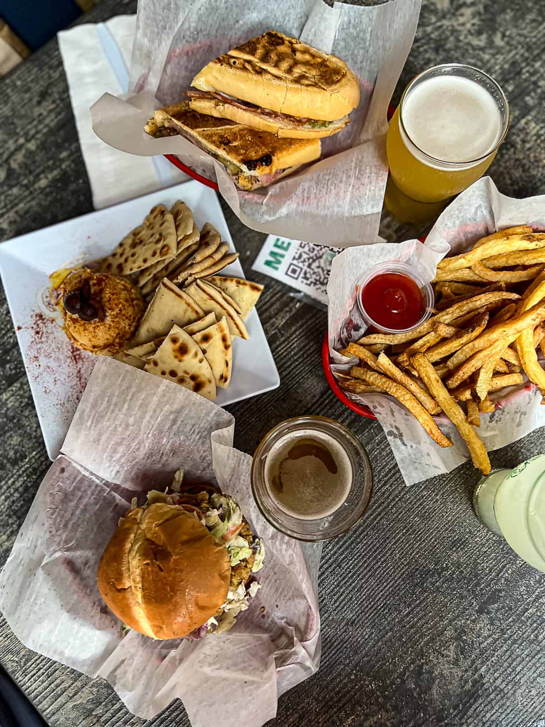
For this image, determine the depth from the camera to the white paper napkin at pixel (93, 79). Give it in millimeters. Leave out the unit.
613

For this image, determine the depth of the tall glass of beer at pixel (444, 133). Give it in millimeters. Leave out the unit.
543

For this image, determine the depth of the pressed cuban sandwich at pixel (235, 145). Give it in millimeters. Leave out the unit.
560

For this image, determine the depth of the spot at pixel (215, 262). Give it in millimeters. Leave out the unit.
575

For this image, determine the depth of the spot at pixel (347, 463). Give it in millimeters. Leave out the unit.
556

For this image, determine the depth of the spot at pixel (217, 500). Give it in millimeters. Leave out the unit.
543

